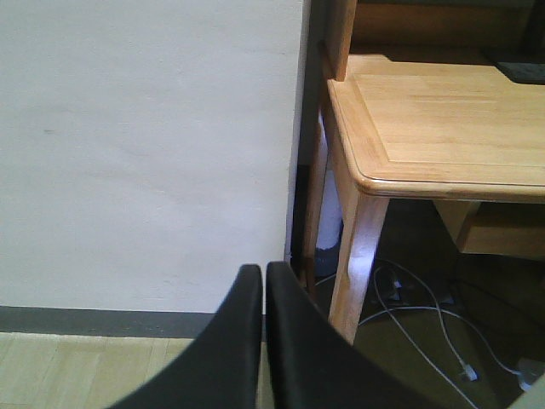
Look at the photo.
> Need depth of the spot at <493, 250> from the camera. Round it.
55 centimetres from the camera.
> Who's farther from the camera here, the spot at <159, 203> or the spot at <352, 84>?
It would be the spot at <159, 203>.
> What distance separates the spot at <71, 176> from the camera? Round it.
It's 86 centimetres away.
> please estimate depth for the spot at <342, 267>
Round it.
Roughly 61 centimetres from the viewpoint.
